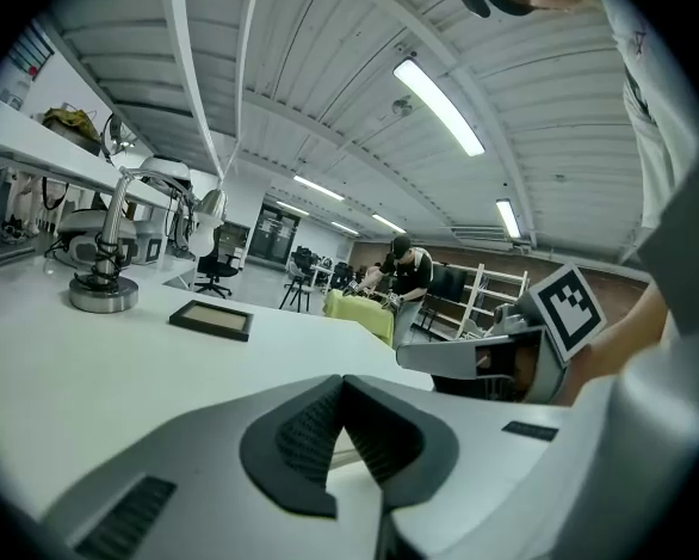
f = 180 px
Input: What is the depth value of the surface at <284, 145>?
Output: roughly 2.74 meters
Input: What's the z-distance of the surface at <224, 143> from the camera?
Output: roughly 2.57 meters
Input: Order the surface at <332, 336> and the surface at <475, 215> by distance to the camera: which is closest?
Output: the surface at <332, 336>
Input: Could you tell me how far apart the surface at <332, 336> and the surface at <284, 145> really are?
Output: roughly 3.66 meters
